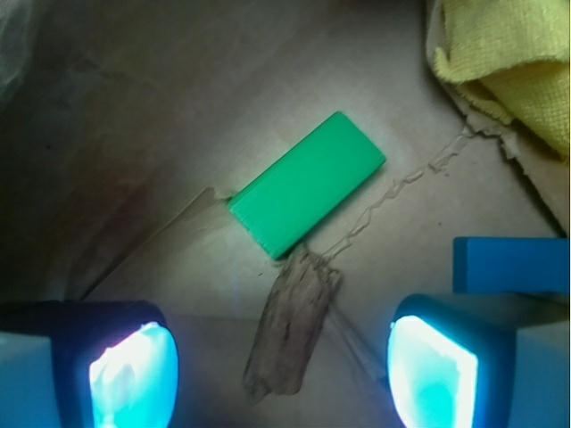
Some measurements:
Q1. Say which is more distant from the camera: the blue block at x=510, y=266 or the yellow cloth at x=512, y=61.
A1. The blue block

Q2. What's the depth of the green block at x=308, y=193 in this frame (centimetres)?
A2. About 11 cm

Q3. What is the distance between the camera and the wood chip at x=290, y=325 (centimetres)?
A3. About 11 cm

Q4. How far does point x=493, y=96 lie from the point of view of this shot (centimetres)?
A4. About 11 cm

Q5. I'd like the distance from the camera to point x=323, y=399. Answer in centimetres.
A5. About 12 cm

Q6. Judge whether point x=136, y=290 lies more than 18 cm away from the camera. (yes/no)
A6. No

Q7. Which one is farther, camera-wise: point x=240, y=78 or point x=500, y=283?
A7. Point x=240, y=78

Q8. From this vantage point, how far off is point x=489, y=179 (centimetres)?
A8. About 12 cm

